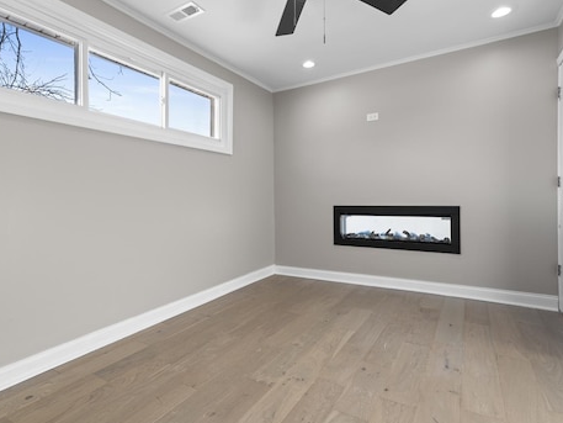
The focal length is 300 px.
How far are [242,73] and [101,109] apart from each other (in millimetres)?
2000

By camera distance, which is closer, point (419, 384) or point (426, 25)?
point (419, 384)

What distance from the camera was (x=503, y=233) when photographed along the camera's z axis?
3.25m

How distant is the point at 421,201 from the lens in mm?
3591

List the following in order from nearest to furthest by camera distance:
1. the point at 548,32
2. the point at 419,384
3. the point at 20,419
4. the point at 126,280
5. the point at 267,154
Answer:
the point at 20,419 < the point at 419,384 < the point at 126,280 < the point at 548,32 < the point at 267,154

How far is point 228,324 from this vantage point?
269cm

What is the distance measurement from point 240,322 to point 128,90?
226cm

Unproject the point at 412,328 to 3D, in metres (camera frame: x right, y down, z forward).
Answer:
(1.07, 0.97, 2.65)

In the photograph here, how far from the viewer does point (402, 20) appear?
2.78 m

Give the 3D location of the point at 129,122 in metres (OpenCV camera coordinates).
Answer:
(-1.28, -0.75, 2.45)

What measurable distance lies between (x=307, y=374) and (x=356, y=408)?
392 millimetres

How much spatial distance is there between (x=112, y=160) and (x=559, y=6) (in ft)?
12.9

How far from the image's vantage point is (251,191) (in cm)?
404

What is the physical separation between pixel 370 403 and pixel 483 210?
252cm

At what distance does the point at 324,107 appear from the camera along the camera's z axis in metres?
4.11

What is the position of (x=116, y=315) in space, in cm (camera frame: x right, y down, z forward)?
(-133, 82, 238)

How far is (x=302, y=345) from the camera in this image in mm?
2340

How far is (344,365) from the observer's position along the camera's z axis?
2071 mm

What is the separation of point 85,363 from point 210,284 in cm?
142

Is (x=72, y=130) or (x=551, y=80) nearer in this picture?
(x=72, y=130)

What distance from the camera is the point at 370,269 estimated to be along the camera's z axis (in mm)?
3893

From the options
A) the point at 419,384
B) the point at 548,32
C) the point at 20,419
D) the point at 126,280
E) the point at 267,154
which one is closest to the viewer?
the point at 20,419

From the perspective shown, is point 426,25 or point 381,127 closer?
point 426,25
